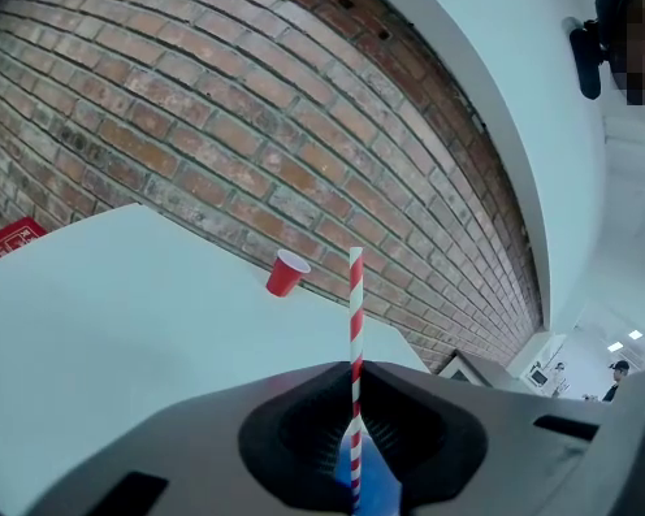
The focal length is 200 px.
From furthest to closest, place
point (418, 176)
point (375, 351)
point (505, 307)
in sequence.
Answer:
point (505, 307)
point (418, 176)
point (375, 351)

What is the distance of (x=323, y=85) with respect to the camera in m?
0.36

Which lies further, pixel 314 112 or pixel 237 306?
pixel 314 112

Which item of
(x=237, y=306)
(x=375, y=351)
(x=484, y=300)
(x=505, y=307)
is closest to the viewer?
(x=237, y=306)

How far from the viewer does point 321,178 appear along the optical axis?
17.63 inches

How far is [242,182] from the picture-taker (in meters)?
0.42

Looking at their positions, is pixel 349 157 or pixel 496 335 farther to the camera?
pixel 496 335

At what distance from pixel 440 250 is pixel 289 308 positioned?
539 mm

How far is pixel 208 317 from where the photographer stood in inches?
10.38

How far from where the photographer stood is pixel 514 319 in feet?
3.53

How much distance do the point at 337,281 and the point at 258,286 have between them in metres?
0.23

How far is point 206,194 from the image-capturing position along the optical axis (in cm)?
40.7

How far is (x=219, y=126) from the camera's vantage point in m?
0.36

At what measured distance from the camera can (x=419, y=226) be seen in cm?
55.4

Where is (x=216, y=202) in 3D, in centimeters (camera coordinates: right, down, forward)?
(-23.9, -12.5, 41.9)

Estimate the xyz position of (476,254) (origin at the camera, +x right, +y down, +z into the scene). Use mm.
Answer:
(638, -23, 665)

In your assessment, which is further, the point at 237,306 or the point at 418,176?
the point at 418,176

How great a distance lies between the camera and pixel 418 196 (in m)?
0.52

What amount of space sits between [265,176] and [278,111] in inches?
5.69

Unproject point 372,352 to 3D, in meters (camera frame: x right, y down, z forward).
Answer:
(0.115, 0.228, 0.427)

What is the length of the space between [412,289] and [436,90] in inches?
25.40

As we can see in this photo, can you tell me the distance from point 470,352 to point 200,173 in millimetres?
1664

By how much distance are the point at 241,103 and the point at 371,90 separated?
296 millimetres
